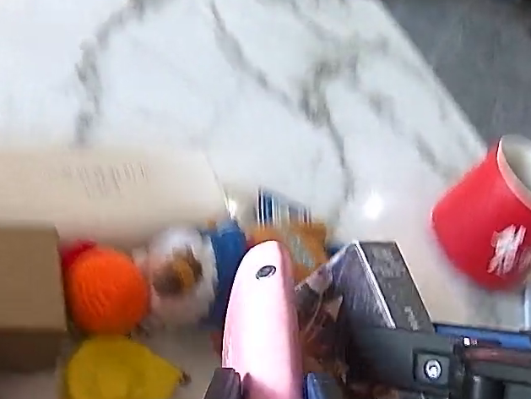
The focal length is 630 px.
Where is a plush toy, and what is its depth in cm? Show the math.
Location: (105, 283)
Opposite edges: (107, 248), (107, 334)
Size in pixels = 334 − 248 = 86 px
Actual size ≈ 4.2 cm
Depth = focal length × actual size ÷ size in pixels = 630 × 4.2 ÷ 86 = 30.8 cm
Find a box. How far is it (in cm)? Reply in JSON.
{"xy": [2, 292], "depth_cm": 26.2}
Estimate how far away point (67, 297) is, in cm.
29.3
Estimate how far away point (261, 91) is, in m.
0.516
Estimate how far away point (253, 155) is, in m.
0.462
